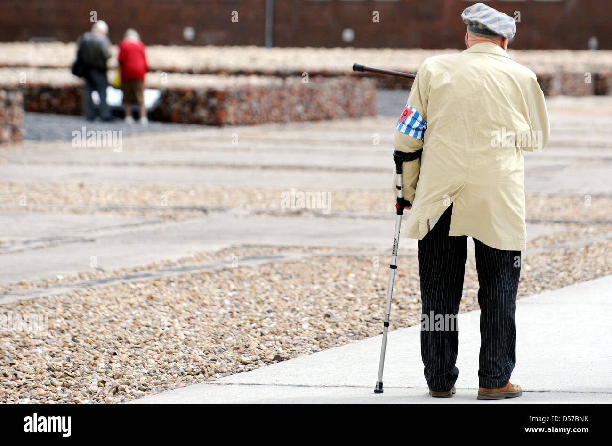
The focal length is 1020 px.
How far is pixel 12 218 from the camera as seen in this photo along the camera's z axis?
10.5 metres

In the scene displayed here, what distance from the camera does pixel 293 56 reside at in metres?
38.6

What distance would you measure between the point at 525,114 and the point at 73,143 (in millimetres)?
15159

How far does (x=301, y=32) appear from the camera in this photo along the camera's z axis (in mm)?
43875

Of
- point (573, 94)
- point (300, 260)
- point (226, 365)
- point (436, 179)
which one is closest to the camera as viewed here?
point (436, 179)

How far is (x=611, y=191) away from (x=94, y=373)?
920cm

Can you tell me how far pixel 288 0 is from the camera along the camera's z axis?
143ft

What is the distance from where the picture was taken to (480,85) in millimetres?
4562

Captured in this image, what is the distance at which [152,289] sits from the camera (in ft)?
24.0

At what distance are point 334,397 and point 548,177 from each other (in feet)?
33.9

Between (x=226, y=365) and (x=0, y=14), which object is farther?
(x=0, y=14)

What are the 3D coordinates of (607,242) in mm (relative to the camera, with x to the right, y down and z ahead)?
(2717, 172, 9211)

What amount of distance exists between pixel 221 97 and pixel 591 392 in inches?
727

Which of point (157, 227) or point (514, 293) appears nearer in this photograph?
point (514, 293)

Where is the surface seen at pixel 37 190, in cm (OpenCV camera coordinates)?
(-331, -40, 1262)

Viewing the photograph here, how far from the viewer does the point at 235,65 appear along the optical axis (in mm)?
32156

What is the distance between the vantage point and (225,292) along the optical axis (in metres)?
7.24

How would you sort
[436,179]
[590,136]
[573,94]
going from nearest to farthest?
[436,179] < [590,136] < [573,94]

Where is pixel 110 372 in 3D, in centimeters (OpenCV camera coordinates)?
(-103, 78, 536)

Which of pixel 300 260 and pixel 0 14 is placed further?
pixel 0 14

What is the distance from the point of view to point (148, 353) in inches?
225

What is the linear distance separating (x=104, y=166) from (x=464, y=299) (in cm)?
935

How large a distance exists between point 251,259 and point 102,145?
426 inches
